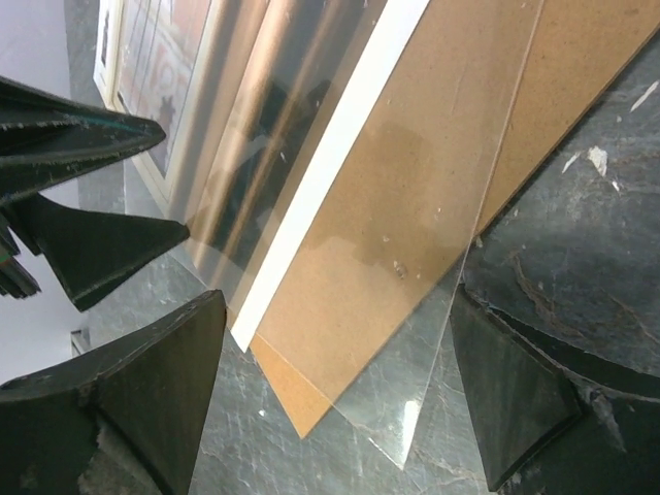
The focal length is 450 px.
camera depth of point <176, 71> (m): 0.273
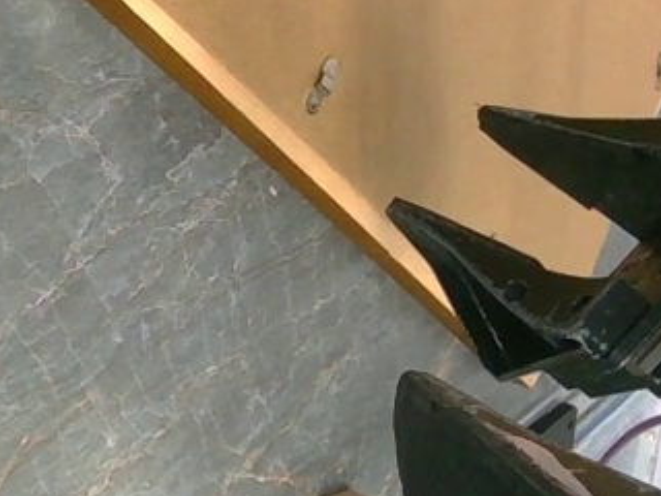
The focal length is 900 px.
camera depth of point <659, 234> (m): 0.347
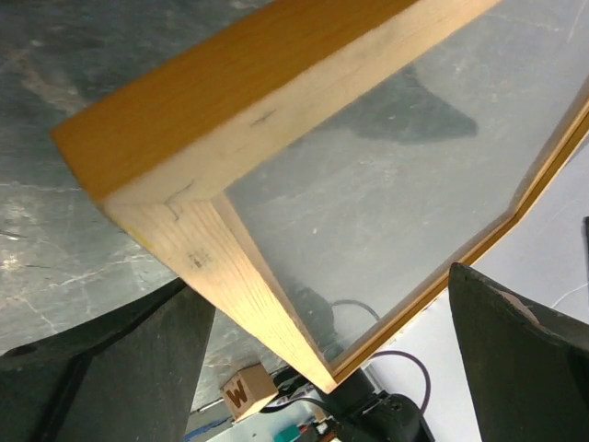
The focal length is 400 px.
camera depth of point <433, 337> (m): 0.735
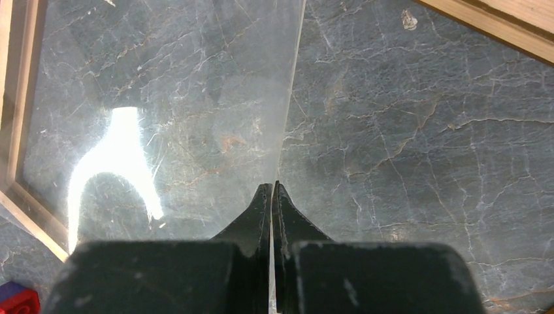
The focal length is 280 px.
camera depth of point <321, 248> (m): 0.033
